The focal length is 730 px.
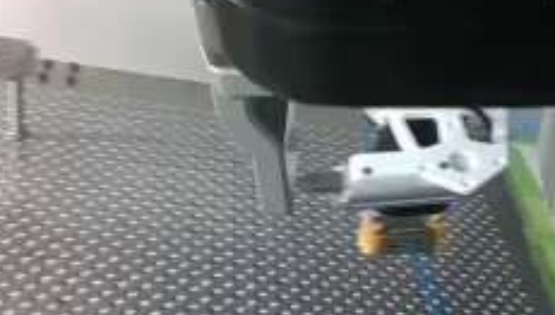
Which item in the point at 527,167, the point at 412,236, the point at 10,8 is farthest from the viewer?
the point at 10,8

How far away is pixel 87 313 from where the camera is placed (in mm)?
616

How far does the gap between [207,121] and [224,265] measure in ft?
0.775

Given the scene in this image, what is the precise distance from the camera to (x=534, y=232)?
81.3cm

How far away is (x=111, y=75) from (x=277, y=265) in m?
0.355

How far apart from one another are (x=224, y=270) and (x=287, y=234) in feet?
0.278

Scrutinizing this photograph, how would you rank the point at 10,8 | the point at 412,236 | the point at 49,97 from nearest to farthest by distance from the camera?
the point at 412,236 < the point at 49,97 < the point at 10,8

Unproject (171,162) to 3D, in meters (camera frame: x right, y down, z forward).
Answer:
(-0.111, 0.005, 0.797)

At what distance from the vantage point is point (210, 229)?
722 millimetres

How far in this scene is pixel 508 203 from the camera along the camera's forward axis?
2.792ft

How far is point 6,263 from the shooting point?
645 mm

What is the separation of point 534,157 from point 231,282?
484mm

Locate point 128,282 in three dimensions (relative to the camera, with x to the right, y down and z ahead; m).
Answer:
(-0.127, 0.108, 0.651)

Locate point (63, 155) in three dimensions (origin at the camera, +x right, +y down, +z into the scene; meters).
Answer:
(-0.215, -0.002, 0.775)

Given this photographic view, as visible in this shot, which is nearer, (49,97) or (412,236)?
(412,236)

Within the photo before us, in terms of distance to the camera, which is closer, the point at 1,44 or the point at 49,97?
the point at 1,44

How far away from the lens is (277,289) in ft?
2.207

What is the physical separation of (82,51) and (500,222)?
849 millimetres

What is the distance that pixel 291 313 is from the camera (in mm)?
652

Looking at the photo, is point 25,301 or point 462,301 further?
point 462,301

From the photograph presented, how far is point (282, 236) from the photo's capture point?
73.1 cm

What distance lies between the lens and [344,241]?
743 millimetres

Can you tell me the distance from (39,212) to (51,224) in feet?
0.063
